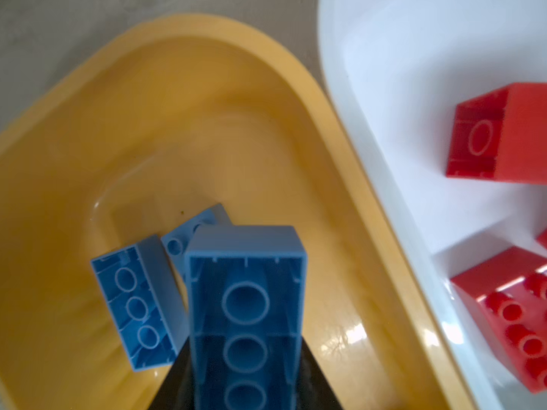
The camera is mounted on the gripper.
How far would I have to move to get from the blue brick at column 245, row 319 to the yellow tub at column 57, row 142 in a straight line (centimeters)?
9.7
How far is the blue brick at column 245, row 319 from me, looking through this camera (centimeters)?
6.9
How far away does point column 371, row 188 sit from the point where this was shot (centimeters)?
7.1
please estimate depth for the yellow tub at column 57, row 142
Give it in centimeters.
9.3
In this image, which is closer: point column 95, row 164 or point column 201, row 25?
point column 201, row 25
